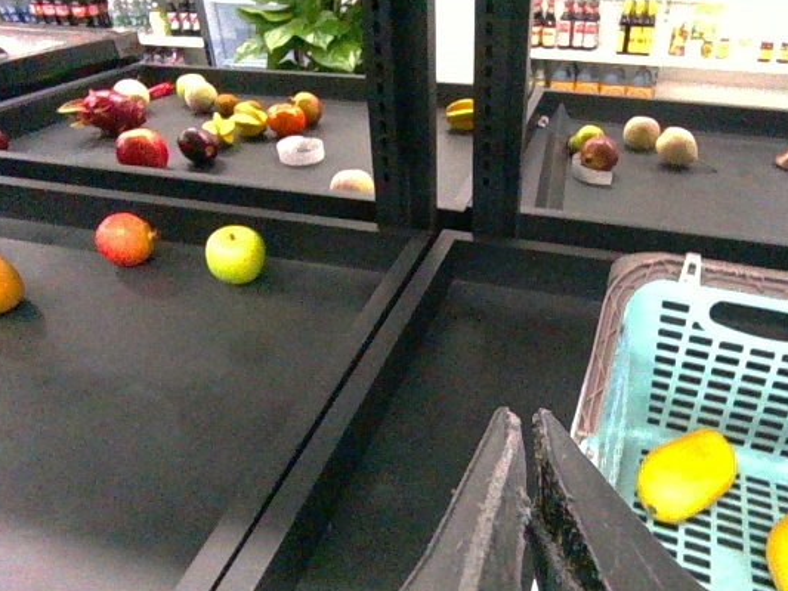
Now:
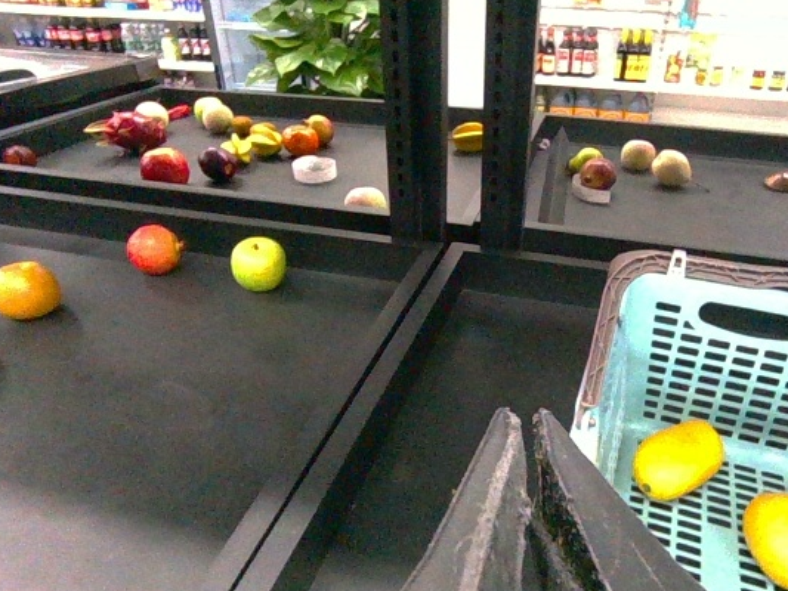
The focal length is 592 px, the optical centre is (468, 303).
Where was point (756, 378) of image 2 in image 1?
[771, 384]
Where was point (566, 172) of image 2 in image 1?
[566, 151]
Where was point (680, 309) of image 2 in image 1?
[689, 309]
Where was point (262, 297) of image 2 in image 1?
[239, 291]
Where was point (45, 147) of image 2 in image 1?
[17, 129]
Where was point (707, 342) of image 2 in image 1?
[718, 344]
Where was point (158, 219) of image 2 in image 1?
[132, 206]
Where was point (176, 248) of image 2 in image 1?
[149, 238]
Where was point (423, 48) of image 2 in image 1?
[407, 18]
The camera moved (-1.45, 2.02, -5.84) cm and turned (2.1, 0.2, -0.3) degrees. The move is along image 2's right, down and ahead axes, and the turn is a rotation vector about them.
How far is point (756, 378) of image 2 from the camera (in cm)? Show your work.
Match in image 1: (771, 384)
Lens distortion: small
Without the rotation = (771, 384) rotated by (-2.1, -0.2, 0.3) degrees = (770, 408)
Disparity in y = 408 − 378 = 30 px
Pixels from centre = 408 − 303 = 105 px
Depth = (focal length × move down − pixels from centre × move ahead) / disparity = (592 × 2.02 − 105 × (-5.84)) / 30 = (1195.84 − (-613.2)) / 30 = 1809.04 / 30 = 60.3 cm
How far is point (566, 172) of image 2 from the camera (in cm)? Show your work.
Match in image 1: (566, 151)
Lens distortion: small
Without the rotation = (566, 151) rotated by (-2.1, -0.2, 0.3) degrees = (564, 175)
Disparity in y = 175 − 172 = 3 px, too small to triangulate
Estimated depth ≈ 137.3 cm
